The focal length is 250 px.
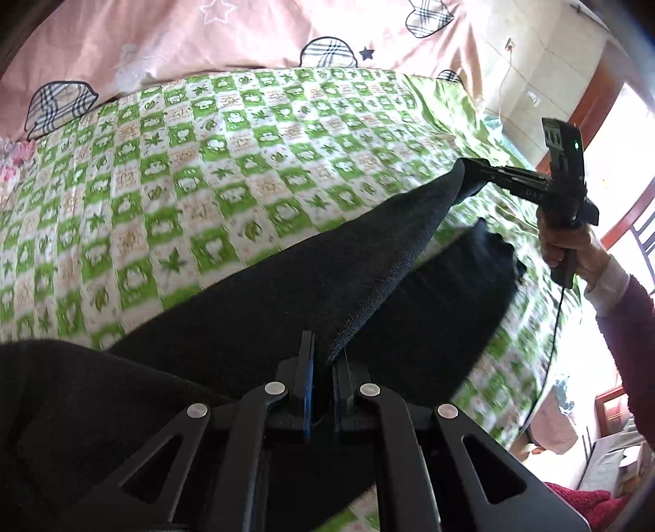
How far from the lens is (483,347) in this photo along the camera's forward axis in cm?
22.2

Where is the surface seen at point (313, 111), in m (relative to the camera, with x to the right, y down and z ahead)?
(-0.014, -0.280, 0.367)

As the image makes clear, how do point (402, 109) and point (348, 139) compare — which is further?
point (402, 109)

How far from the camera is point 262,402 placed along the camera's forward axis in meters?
0.068

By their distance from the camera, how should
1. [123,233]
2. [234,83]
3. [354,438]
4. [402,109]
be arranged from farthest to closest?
[402,109], [234,83], [123,233], [354,438]

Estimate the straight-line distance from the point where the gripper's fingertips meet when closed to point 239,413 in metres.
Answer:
0.072

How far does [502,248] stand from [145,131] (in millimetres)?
536

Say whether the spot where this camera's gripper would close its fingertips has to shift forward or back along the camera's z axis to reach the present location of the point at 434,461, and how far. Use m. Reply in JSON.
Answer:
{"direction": "back", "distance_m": 0.079}

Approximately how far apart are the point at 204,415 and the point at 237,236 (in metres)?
0.193

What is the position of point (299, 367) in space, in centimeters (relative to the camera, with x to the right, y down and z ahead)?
(-0.8, 3.3, 8.6)

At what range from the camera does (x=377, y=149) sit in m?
0.364

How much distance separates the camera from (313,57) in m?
0.387

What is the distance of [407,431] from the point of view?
2.19 inches

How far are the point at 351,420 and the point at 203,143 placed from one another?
1.117 ft

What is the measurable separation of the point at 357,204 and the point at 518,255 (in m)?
0.265

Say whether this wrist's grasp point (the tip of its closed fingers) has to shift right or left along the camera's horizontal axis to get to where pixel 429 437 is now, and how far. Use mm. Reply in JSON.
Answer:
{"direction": "right", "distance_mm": 33}

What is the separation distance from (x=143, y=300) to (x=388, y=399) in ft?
0.675

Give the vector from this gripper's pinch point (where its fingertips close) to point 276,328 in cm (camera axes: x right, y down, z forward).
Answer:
(-3.1, 0.3, 4.1)

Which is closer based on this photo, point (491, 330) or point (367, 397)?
point (367, 397)

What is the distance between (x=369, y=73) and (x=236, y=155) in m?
0.421

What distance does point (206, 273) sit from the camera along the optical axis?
20.6cm

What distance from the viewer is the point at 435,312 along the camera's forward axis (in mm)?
229

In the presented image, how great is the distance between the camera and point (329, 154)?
0.330 metres

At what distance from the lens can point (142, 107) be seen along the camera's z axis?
0.830 feet

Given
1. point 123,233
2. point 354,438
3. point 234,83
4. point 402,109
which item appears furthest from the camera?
point 402,109

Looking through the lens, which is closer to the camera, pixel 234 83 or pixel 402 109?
pixel 234 83

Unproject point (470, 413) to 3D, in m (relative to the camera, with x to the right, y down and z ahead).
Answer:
(0.145, 0.135, 0.189)
